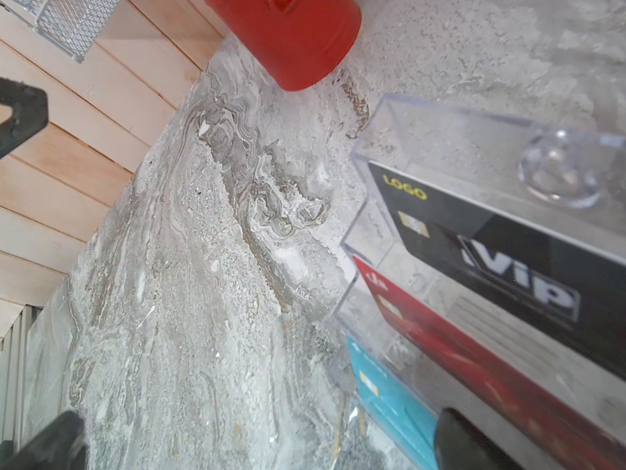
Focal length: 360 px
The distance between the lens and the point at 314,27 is 28.3 centimeters.
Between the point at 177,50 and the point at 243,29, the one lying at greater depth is the point at 177,50.
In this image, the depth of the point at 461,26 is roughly 24.6 centimeters.
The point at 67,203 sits 48.8 centimeters from the camera.
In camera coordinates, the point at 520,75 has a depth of 21.0 centimeters.
